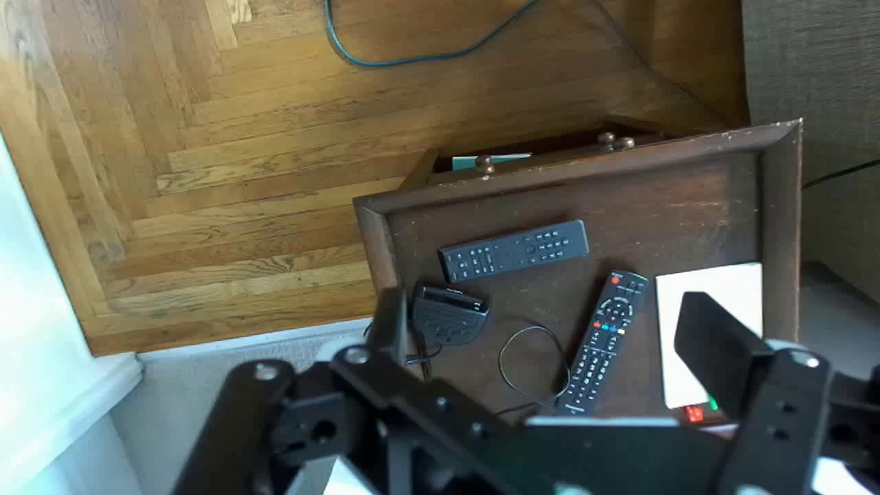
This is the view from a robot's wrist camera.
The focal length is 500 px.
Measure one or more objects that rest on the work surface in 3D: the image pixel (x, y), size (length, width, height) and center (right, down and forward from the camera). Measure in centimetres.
black remote control: [556, 243]; [17.4, 4.5, 2.6]; [8.9, 0.3, 62.0] cm

